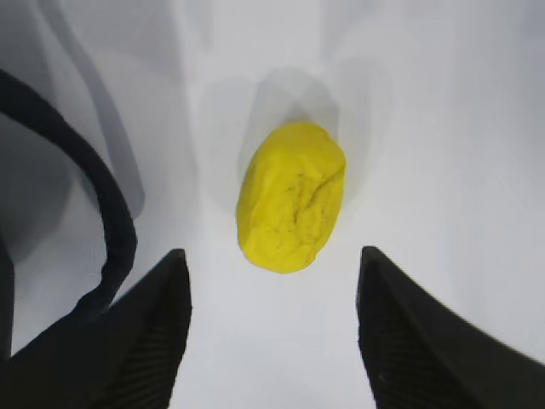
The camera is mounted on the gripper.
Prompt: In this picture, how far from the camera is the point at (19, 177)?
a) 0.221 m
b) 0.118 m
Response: a)

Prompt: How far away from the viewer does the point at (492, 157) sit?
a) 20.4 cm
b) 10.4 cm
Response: a)

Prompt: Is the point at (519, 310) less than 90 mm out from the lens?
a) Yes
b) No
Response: b)

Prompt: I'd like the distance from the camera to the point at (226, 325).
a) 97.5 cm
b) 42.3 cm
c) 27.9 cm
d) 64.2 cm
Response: c)

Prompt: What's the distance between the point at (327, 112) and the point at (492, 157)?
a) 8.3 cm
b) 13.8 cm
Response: a)

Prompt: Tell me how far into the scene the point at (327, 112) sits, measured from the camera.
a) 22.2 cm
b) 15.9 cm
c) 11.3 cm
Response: a)

